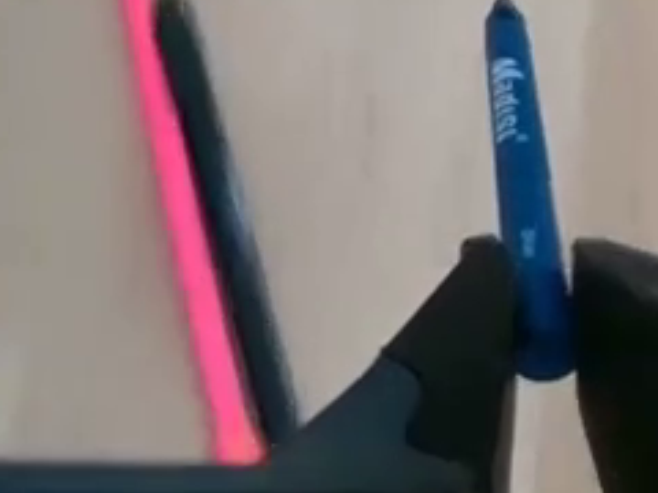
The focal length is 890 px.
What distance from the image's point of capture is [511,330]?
9.4 cm

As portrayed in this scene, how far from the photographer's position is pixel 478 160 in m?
0.284

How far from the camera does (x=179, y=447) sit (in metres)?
0.225

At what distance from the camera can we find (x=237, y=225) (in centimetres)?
24.2

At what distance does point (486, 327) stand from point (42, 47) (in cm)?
18.4

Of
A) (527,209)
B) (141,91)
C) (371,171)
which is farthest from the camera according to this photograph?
(371,171)

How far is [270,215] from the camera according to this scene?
9.84 inches

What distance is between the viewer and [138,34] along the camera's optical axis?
24.6cm

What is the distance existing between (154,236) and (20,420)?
5.2 centimetres

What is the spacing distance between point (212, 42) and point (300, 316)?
8.1 cm

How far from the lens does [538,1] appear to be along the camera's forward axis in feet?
1.032

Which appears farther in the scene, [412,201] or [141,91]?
[412,201]

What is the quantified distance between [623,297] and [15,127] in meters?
0.182

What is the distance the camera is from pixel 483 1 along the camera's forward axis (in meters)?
0.303

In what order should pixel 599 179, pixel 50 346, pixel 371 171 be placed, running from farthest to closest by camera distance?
pixel 599 179 → pixel 371 171 → pixel 50 346

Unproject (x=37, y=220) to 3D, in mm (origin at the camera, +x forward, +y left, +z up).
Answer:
(225, 68, 7)

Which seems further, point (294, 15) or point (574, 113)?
point (574, 113)

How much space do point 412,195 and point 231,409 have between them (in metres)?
0.083

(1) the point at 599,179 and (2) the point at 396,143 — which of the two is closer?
(2) the point at 396,143

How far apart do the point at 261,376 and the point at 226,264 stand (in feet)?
0.098

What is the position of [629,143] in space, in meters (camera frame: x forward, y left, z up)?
(0.314, -0.108, 0.037)

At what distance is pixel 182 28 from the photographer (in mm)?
250

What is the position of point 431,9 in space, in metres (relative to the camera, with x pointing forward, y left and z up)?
(0.293, -0.034, 0.079)
